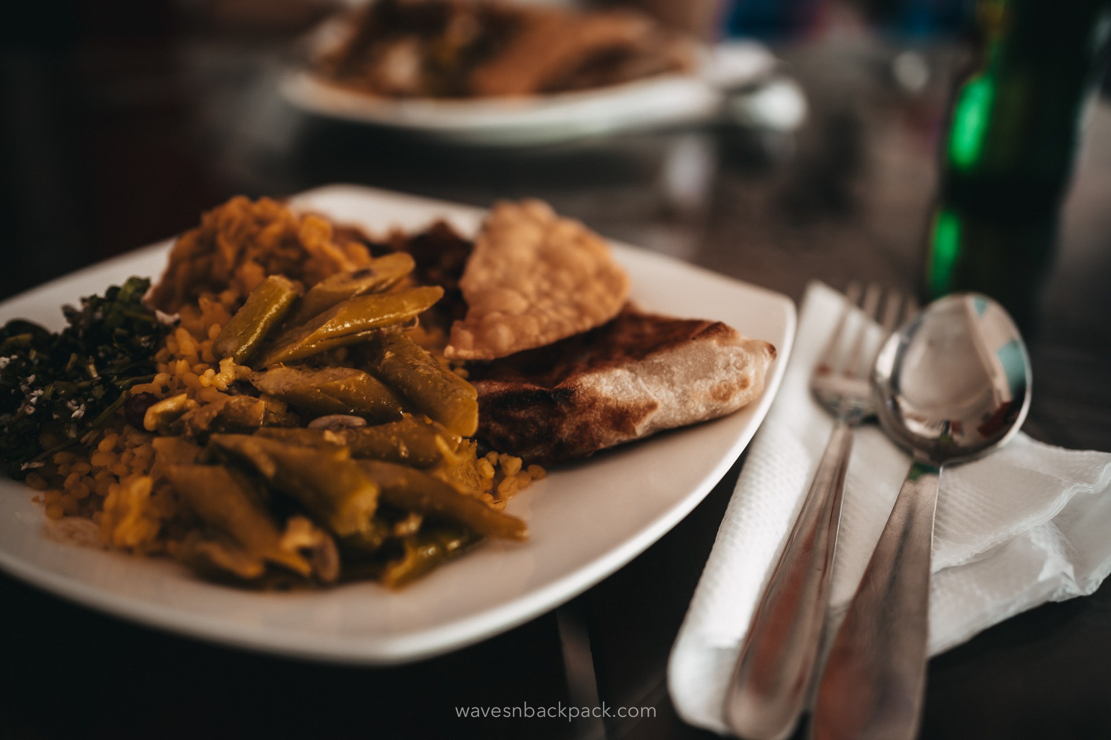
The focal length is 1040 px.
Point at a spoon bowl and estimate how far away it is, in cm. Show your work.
Location: (952, 380)
Opposite edges: (916, 457), (992, 302)
Size in pixels = √((992 − 916)² + (457 − 302)²) = 173 px
True size ≈ 5.3 cm
Distance from the camera = focal length × true size / size in pixels = 1040 × 5.3 / 173 = 31.9 cm
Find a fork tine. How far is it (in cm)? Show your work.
Location: (863, 330)
Opposite edges: (850, 377), (875, 284)
Size in pixels = √((875 − 850)² + (377 − 284)²) = 96 px
True size ≈ 3.3 cm
Distance from the camera = focal length × true size / size in pixels = 1040 × 3.3 / 96 = 35.8 cm
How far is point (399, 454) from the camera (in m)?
0.251
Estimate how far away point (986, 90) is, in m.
0.435
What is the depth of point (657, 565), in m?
0.263
